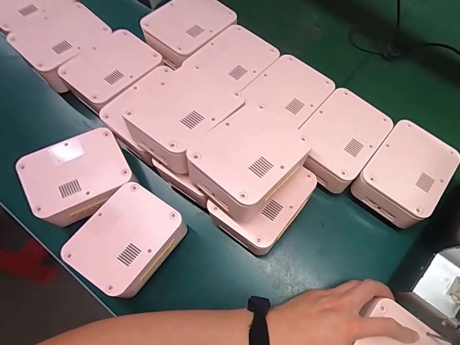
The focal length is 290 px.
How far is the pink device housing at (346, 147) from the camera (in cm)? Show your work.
Edge pixels: (373, 106), (317, 181)
Actual span ≈ 13.2 cm
Span in pixels = √((373 − 317)² + (181 − 106)²) = 94 px
Distance = focal length × actual span ÷ span in pixels = 290 × 13.2 ÷ 94 = 40.7 cm
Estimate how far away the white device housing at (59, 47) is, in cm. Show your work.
Edge pixels: (33, 68), (92, 12)
Actual span ≈ 12.8 cm
Span in pixels = √((92 − 33)² + (68 − 12)²) = 81 px
Distance = focal length × actual span ÷ span in pixels = 290 × 12.8 ÷ 81 = 45.8 cm
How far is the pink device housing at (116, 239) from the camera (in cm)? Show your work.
Edge pixels: (158, 197), (88, 281)
Actual span ≈ 14.4 cm
Span in pixels = √((158 − 88)² + (281 − 197)²) = 109 px
Distance = focal length × actual span ÷ span in pixels = 290 × 14.4 ÷ 109 = 38.3 cm
